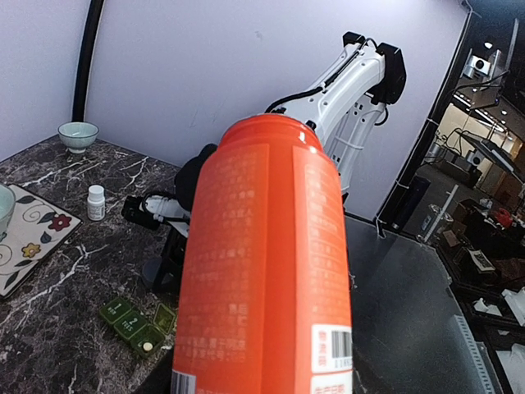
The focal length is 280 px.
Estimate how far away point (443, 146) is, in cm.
68.2
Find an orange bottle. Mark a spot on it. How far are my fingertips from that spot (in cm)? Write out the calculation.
Where the fingertips would meet: at (262, 347), depth ≈ 9.2 cm
Orange bottle: at (262, 263), depth ≈ 6.3 cm
Ahead = object depth - fingertip depth = 6.3 - 9.2 = -2.9 cm
Right of the fingertips ≈ -0.1 cm
Down from the fingertips ≈ -3.9 cm
Straight-line distance = sqrt(ahead^2 + right^2 + down^2) = sqrt((-2.9)^2 + (-0.1)^2 + (-3.9)^2) = 4.9 cm
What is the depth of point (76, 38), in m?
0.62
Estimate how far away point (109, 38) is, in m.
0.67
